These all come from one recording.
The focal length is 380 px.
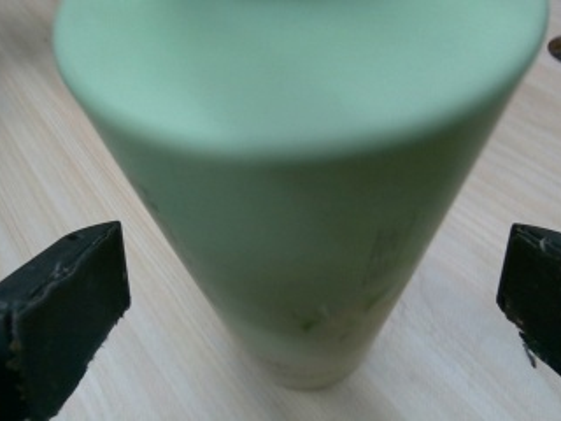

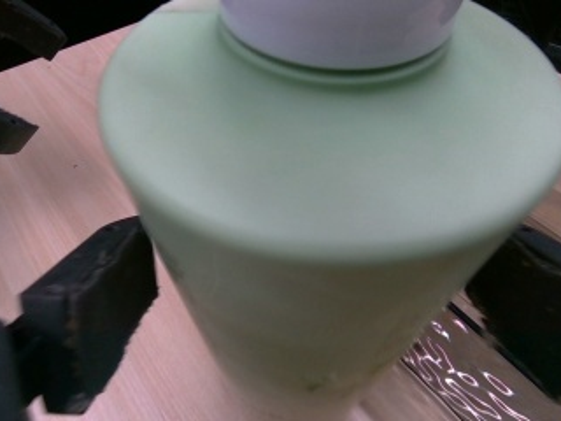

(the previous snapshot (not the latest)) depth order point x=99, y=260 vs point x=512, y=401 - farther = point x=512, y=401
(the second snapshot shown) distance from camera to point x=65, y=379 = 65 mm
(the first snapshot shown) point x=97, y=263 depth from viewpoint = 76 mm
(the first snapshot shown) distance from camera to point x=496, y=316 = 207 mm
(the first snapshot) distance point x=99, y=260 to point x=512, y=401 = 203 mm
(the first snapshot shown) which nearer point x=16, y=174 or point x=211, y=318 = point x=211, y=318
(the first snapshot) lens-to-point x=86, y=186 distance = 276 mm
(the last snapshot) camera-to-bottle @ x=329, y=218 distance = 47 mm
